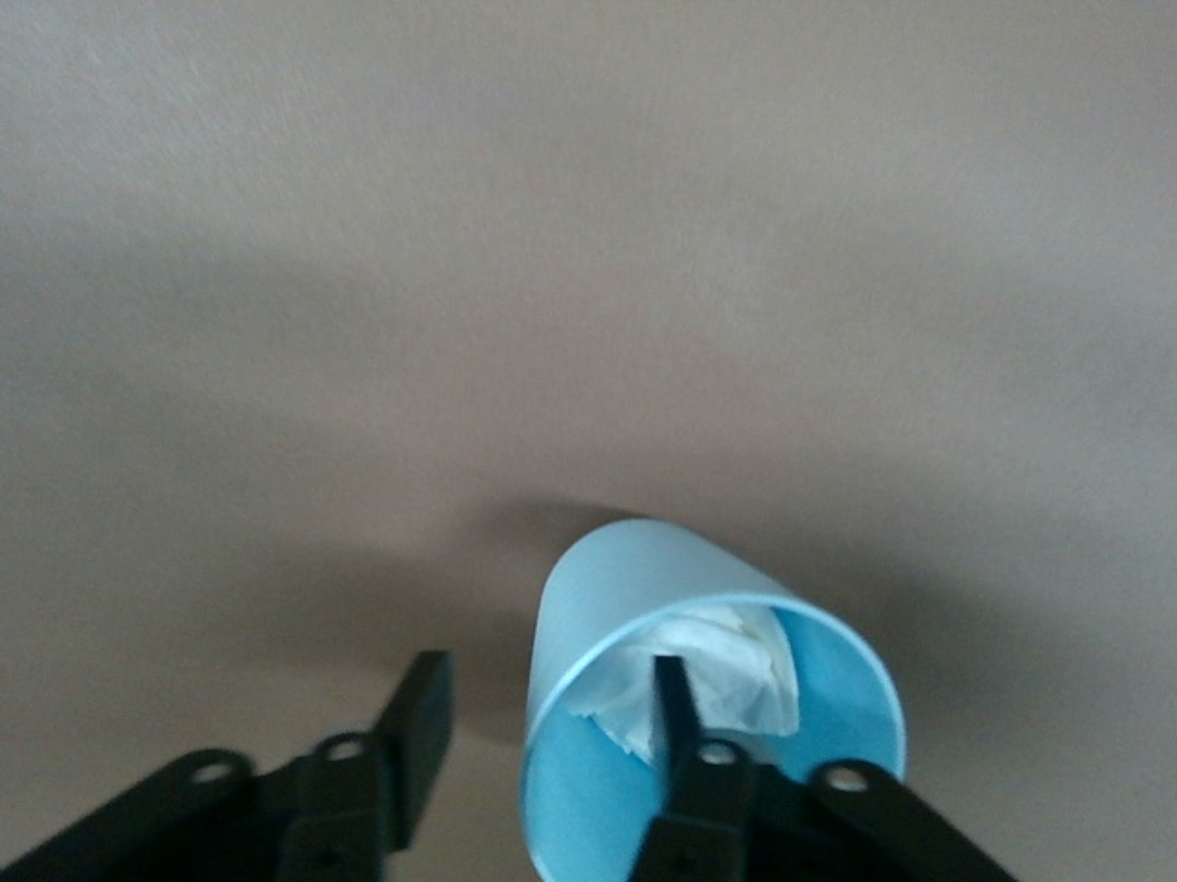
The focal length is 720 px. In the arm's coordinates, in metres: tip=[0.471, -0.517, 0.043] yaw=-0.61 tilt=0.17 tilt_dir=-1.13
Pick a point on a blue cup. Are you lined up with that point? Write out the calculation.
Blue cup: at (591, 798)
Spot straight below the gripper: (536, 638)
Error right in the picture ≈ 0.009 m
Error up in the picture ≈ -0.020 m
Picture right, in the arm's axes = (cos(yaw), sin(yaw)) = (cos(-0.61), sin(-0.61)) = (0.820, -0.573)
Picture up, in the arm's axes = (-sin(yaw), cos(yaw)) = (0.573, 0.820)
Move = error right × picture right + error up × picture up = 0.009 × (0.820, -0.573) + (-0.020) × (0.573, 0.820) = (-0.004, -0.022) m
New position = tip + move = (0.471, -0.517) + (-0.004, -0.022) = (0.467, -0.539) m
Distance to move = √((-0.004)² + (-0.022)²) = 0.022 m
Lined up (within 0.02 m)? 0.022 ≥ 0.02, so no
